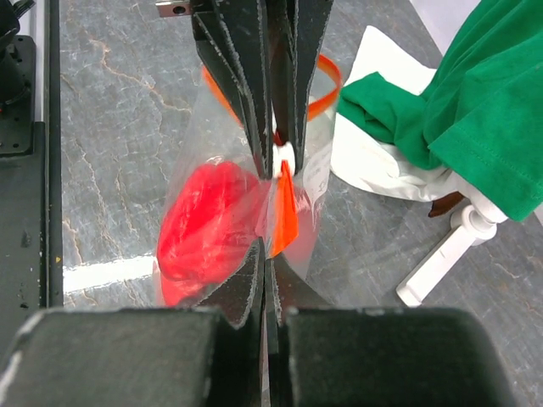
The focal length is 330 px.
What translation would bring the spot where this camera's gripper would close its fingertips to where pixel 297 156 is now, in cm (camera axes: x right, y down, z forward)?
(1.4, -4.2, 0.2)

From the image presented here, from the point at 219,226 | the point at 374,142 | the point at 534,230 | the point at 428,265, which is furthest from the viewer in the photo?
the point at 534,230

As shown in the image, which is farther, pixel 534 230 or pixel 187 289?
pixel 534 230

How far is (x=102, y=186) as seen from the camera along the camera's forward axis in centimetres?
41.1

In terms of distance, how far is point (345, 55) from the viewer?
61.2cm

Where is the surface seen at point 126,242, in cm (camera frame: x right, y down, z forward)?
(-16.9, 4.5, 39.0)

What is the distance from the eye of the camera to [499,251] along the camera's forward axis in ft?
1.640

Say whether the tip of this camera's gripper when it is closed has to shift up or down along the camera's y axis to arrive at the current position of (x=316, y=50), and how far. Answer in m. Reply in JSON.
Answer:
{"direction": "up", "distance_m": 0.080}

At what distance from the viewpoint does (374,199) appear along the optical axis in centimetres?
49.0

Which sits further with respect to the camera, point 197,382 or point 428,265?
point 428,265

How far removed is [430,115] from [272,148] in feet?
0.924

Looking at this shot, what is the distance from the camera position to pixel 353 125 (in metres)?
0.493

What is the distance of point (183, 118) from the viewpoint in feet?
1.573

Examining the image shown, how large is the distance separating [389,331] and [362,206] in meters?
0.465

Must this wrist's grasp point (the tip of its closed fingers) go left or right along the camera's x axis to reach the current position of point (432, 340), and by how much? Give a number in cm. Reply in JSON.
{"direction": "right", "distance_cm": 1.8}

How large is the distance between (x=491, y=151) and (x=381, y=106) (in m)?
0.316

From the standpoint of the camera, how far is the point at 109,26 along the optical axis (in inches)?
20.58

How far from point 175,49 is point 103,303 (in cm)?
39.8

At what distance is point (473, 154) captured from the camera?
20.1 cm

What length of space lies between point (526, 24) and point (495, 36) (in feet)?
0.077

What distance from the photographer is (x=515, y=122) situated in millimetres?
187

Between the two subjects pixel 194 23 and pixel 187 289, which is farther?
pixel 187 289

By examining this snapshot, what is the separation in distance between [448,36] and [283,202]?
728 millimetres

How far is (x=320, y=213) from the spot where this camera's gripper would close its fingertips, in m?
0.314

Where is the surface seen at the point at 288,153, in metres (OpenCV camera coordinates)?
(0.008, -0.023, 0.146)

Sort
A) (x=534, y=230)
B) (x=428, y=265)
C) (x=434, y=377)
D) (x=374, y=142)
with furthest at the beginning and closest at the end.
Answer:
(x=534, y=230), (x=374, y=142), (x=428, y=265), (x=434, y=377)

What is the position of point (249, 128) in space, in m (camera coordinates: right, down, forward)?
(-0.009, -0.034, 0.149)
